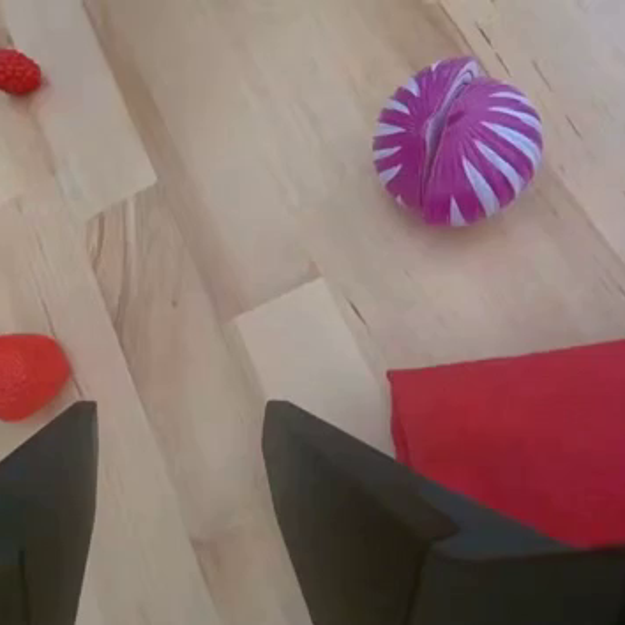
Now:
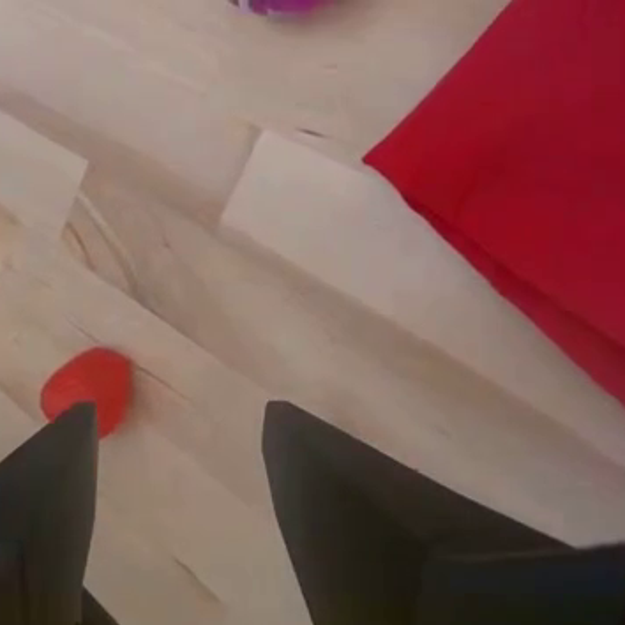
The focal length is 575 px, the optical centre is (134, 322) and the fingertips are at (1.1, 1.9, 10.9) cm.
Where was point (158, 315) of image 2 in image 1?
[123, 350]
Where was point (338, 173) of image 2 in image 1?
[355, 363]
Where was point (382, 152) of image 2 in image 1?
[406, 377]
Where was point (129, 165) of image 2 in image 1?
[191, 212]
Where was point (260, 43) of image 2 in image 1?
[365, 211]
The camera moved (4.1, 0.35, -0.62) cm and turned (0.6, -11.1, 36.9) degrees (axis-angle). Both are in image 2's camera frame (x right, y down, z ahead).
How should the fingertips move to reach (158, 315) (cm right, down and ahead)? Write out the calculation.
Match in image 1: (123, 350)
Lens distortion: small
Without the rotation = (123, 350) rotated by (-0.6, 11.1, -36.9) degrees = (249, 322)
Shift in x = 249 − 158 = 91 px
Pixels from centre = 249 − 134 = 115 px
Depth = (focal length × move right − pixels from centre × move ahead) / shift = (575 × 4.1 − 115 × (-0.62)) / 91 = (2357.5 − (-71.3)) / 91 = 2428.8 / 91 = 26.7 cm
Right of the camera = (x − centre x) × depth / focal length = (158 − 134) × 26.7 / 575 = 1.1 cm
Down from the camera = (y − centre y) × depth / focal length = (315 − 322) × 26.7 / 575 = -0.3 cm
From the fingertips = (right, down, depth) − fingertips = (1.1, -0.3, 26.7) − (1.1, 1.9, 10.9) = (0.0, -2.2, 15.8) cm
If I closed now, would that point be between the fingertips? no
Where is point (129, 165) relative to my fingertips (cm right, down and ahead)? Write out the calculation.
Match in image 1: (191, 212)
Lens distortion: small
Without the rotation = (191, 212) rotated by (-0.6, 11.1, -36.9) degrees = (220, 168)
Shift in x = 220 − 129 = 91 px
Pixels from centre = 220 − 134 = 86 px
Depth = (focal length × move right − pixels from centre × move ahead) / shift = (575 × 4.1 − 86 × (-0.62)) / 91 = (2357.5 − (-53.32)) / 91 = 2410.82 / 91 = 26.5 cm
Right of the camera = (x − centre x) × depth / focal length = (129 − 134) × 26.5 / 575 = -0.2 cm
Down from the camera = (y − centre y) × depth / focal length = (165 − 322) × 26.5 / 575 = -7.2 cm
From the fingertips = (right, down, depth) − fingertips = (-0.2, -7.2, 26.5) − (1.1, 1.9, 10.9) = (-1.3, -9.1, 15.6) cm
If I closed now, would that point be between the fingertips? no
